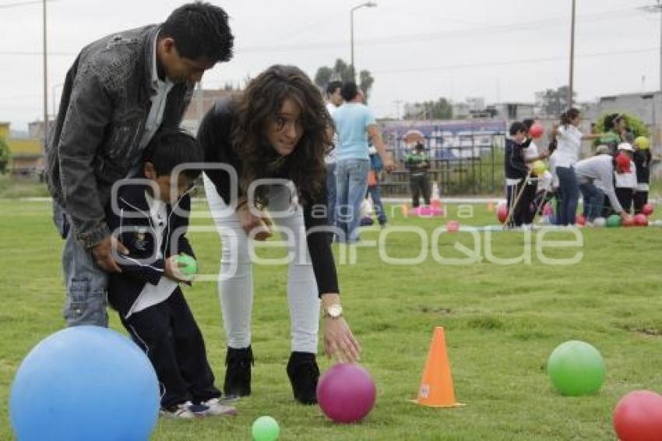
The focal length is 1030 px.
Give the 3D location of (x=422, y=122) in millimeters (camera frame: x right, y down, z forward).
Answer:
(5834, -6231, 65875)

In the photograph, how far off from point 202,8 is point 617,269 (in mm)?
7626

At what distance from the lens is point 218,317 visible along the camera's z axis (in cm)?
805

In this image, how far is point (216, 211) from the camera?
17.4 ft

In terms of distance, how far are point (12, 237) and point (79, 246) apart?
13947 millimetres

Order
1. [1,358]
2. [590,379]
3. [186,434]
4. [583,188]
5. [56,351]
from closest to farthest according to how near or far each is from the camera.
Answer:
[56,351] → [186,434] → [590,379] → [1,358] → [583,188]

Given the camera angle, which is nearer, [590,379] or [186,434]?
[186,434]

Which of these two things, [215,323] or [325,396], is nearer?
[325,396]

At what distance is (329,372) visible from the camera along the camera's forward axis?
466 centimetres

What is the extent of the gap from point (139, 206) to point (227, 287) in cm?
92

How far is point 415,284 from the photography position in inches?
385

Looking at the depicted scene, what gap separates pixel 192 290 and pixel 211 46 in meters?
5.94

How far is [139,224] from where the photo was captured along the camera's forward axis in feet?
14.9

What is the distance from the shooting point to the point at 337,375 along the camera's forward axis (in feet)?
15.0

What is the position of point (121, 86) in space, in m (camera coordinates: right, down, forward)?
(-0.85, -0.54, 4.18)

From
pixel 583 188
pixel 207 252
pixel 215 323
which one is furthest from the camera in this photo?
pixel 583 188

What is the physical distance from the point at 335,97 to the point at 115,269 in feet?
31.6

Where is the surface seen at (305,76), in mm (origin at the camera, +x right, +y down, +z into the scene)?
(-112, -635, 4566)

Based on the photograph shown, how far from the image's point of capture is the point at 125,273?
4.52 meters

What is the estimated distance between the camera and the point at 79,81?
13.8ft

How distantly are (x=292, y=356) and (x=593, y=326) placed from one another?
2.88 meters

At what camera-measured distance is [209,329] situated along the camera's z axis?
754 centimetres

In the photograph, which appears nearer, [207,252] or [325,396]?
[325,396]
